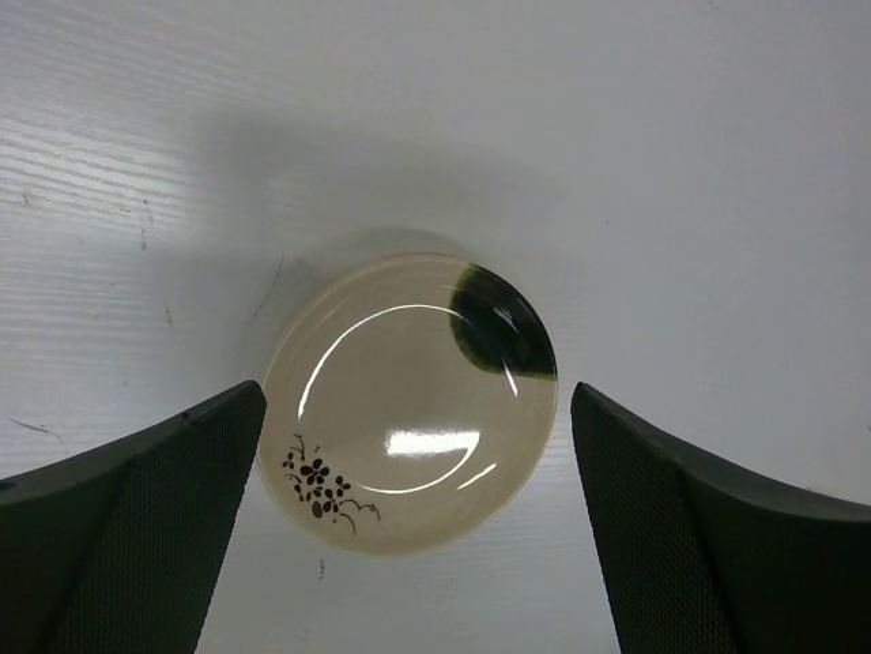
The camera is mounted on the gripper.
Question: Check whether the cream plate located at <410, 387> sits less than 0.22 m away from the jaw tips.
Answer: yes

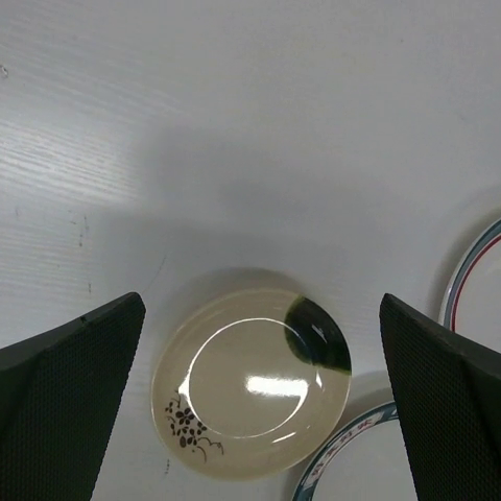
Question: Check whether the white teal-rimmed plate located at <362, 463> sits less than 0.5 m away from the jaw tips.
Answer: yes

